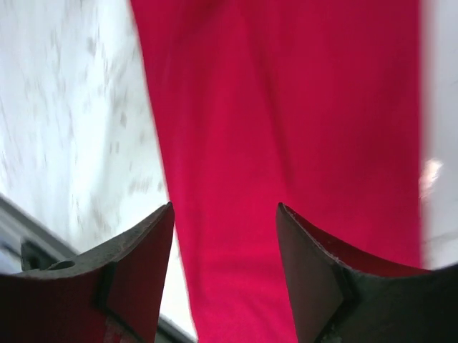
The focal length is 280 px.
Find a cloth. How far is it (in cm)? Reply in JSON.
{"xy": [285, 101], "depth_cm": 21.1}
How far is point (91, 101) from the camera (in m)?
0.32
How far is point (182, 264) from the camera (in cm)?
30.1
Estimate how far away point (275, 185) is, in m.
0.23
